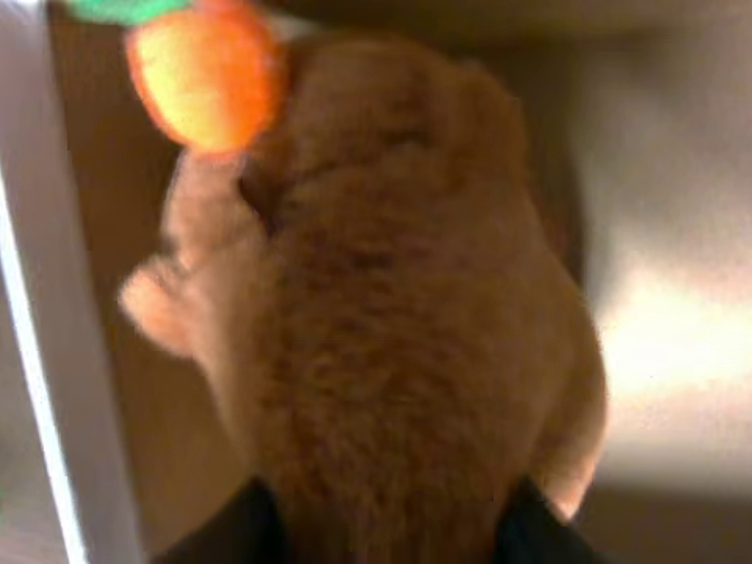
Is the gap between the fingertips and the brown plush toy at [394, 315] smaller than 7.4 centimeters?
yes
